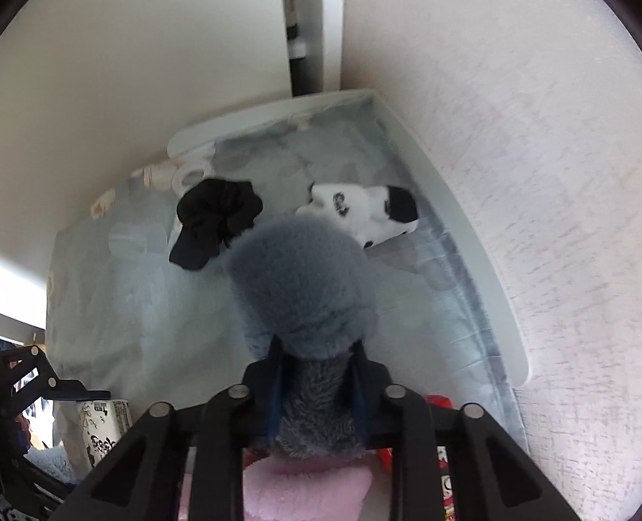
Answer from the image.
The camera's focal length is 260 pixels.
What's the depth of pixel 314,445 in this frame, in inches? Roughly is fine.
Roughly 3 in.
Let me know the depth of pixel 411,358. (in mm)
I'd say 147 mm.
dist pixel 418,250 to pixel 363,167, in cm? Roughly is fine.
Best guess: 8 cm.
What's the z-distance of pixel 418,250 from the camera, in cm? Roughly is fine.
I'd say 17 cm.
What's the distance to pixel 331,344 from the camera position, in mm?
It's about 94 mm away.
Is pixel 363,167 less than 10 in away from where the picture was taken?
yes
